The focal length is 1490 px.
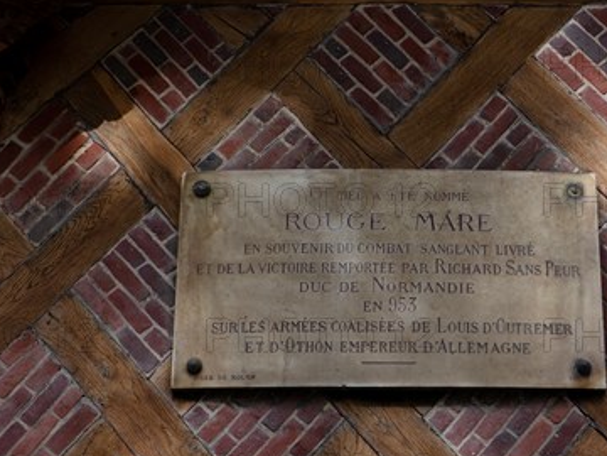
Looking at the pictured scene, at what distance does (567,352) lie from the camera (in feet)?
15.8

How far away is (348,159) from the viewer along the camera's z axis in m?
5.13

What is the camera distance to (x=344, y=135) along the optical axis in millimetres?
5171

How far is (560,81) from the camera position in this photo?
17.1ft

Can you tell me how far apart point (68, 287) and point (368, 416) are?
43.3 inches

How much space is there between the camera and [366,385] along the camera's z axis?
479cm

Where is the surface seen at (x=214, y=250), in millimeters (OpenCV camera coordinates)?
(-294, 76, 4994)

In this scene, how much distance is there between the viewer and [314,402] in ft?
15.8

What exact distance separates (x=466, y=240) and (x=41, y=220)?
145 centimetres

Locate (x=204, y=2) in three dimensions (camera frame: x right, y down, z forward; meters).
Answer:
(-0.35, -0.81, 5.40)

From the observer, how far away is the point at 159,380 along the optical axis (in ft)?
16.0

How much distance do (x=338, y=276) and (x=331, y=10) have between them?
1032 millimetres

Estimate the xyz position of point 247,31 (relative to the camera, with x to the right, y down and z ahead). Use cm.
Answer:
(-20, -70, 535)

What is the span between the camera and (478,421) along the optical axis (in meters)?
4.76

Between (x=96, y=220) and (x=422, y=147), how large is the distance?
1.14 metres

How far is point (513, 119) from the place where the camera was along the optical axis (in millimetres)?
5169

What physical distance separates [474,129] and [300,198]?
65cm

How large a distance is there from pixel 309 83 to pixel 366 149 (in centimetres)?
33
